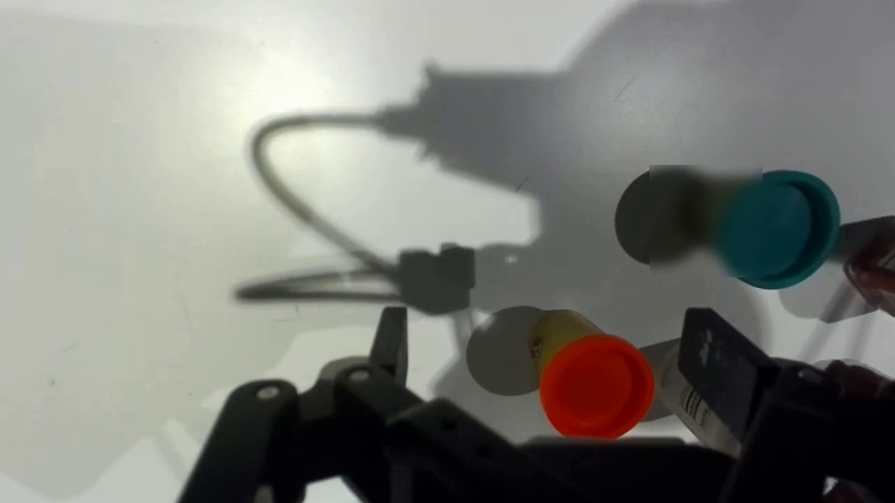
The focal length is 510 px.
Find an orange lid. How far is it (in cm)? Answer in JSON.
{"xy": [598, 385], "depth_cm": 22.9}
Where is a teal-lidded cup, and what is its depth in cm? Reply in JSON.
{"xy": [763, 217], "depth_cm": 21.7}
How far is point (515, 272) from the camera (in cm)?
26.8
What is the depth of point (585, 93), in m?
0.247
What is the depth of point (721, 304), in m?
0.285
